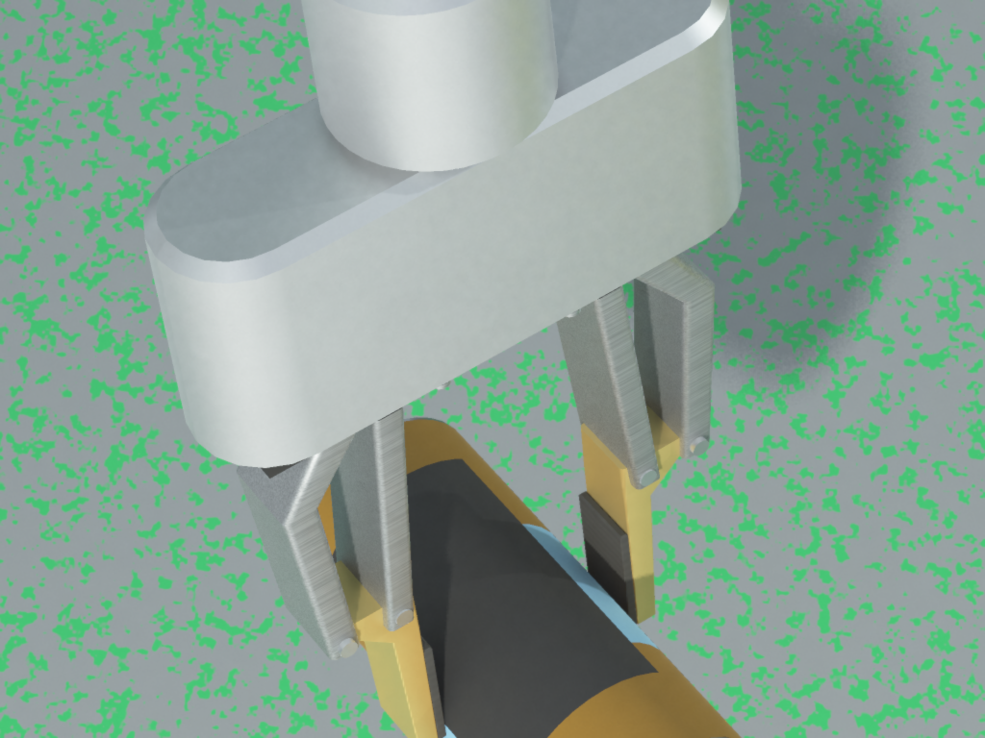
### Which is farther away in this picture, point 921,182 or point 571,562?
Point 921,182.

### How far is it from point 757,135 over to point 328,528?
10.3 inches.

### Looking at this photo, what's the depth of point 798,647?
44.0 inches.

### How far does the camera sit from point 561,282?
34.0 inches.

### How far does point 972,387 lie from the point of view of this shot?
45.5 inches.

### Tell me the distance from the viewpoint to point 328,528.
38.7 inches.

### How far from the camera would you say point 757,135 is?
46.9 inches.

